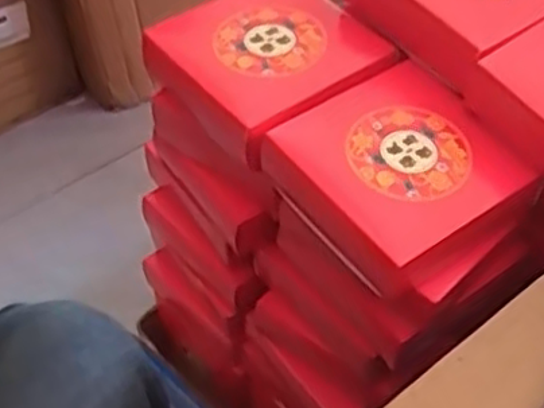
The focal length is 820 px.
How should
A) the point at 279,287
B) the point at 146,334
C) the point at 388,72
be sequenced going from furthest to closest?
the point at 146,334, the point at 279,287, the point at 388,72

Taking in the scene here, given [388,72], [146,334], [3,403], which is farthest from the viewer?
[146,334]

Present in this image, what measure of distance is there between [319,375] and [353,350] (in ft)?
0.15

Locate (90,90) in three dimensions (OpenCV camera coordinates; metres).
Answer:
(-0.259, -0.160, 1.198)

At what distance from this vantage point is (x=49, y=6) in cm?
108.2

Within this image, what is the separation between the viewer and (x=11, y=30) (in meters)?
1.07

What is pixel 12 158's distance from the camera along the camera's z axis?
45.31 inches

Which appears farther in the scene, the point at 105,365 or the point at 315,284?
the point at 315,284

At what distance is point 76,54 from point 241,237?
0.64 meters

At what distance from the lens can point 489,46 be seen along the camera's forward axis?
0.52 m

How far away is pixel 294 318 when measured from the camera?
0.65 meters

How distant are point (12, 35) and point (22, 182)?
18.8 cm

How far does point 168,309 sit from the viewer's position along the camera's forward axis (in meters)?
0.81

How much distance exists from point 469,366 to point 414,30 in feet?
0.80

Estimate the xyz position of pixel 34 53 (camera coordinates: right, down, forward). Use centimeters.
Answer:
(-31.5, -19.8, 111.7)

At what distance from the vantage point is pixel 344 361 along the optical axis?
0.66 metres

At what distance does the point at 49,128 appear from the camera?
1.17m

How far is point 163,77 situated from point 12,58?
1.838 feet

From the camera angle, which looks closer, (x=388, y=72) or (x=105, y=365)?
(x=105, y=365)

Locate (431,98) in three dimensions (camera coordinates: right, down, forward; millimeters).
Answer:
(108, -70, 556)

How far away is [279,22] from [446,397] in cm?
31.3

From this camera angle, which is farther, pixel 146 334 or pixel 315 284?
pixel 146 334

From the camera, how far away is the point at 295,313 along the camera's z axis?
2.133 feet
